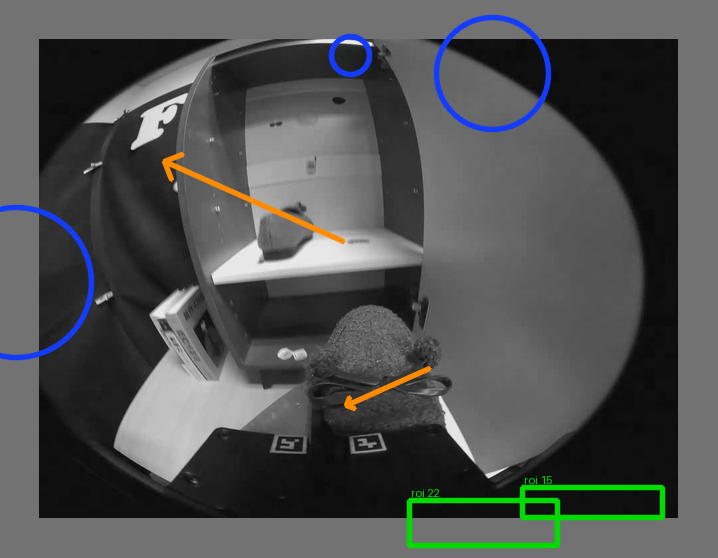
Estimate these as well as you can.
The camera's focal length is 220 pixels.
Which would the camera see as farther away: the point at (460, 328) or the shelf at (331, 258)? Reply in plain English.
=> Probably the shelf at (331, 258).
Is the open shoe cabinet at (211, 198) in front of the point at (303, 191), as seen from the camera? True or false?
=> True
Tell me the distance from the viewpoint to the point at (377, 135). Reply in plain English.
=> Approximately 43.1 cm.
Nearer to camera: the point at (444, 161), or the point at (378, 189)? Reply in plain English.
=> the point at (444, 161)
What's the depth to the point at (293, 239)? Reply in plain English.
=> Depth: 33.3 cm.
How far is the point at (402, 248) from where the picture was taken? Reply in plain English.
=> 37.7 cm.
